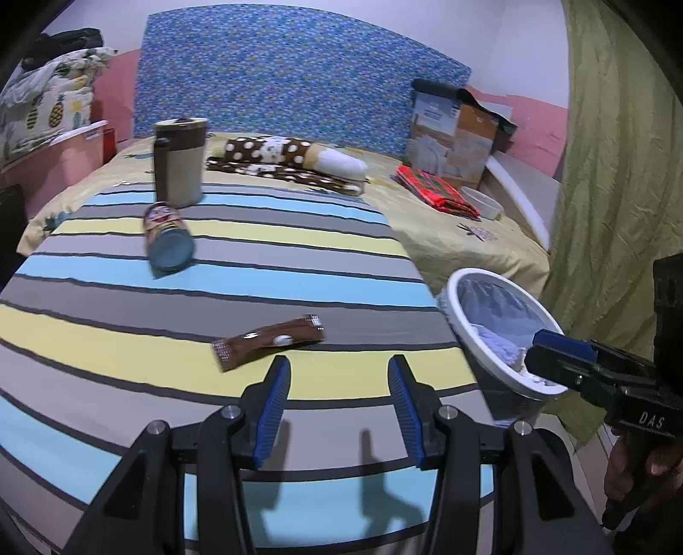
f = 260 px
| camera-to-snack can at 169,239 distance | 213 mm. |
| point 308,354 camera distance | 203 mm. |
| depth reading for the brown snack wrapper at 269,342 | 189 mm. |
| dist the snack can at 169,239 to the striped bed cover at 128,354 | 117 mm. |
| the striped bed cover at 128,354 distance from lens | 152 mm. |
| nearer item, the cardboard box at 453,141 vs the white trash bin at 470,337 | The white trash bin. |
